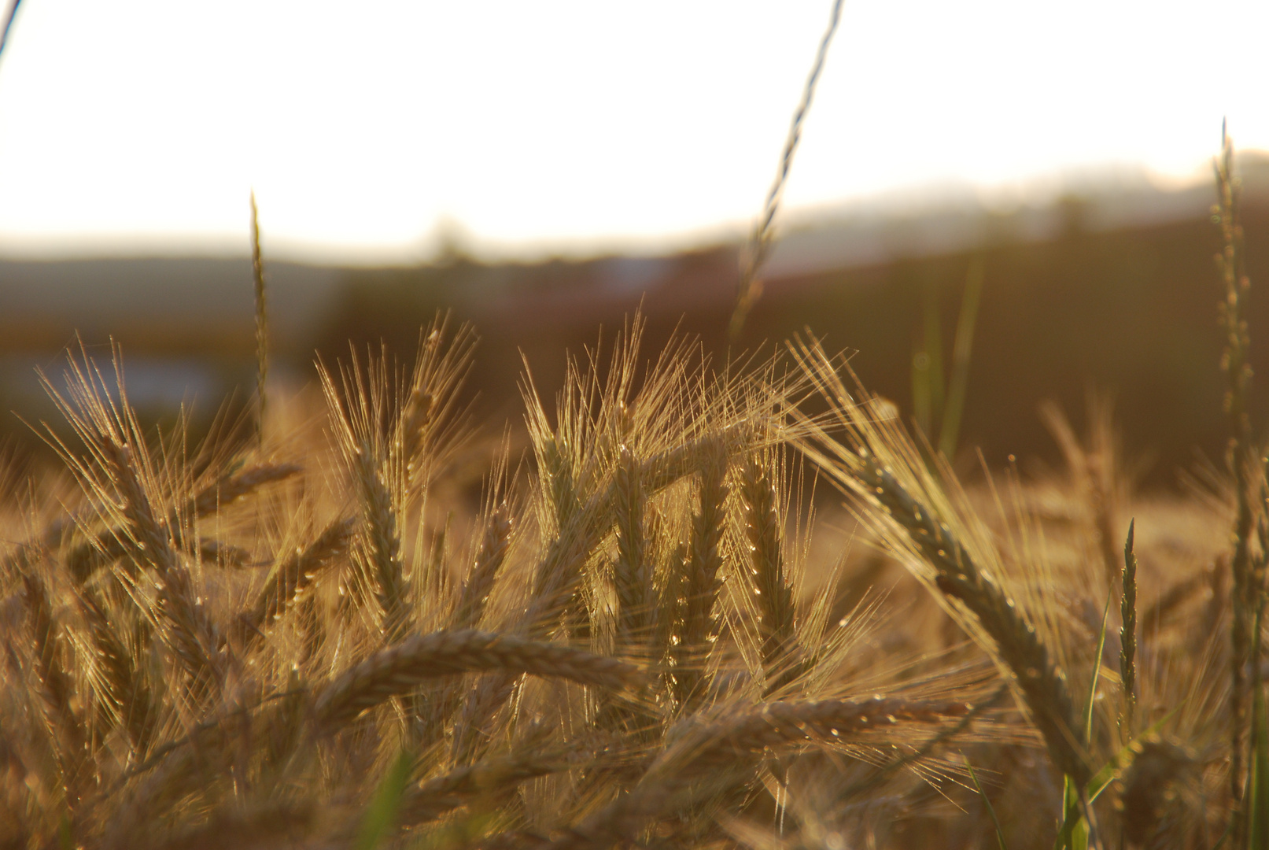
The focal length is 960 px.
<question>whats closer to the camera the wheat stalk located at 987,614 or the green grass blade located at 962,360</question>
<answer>The wheat stalk</answer>
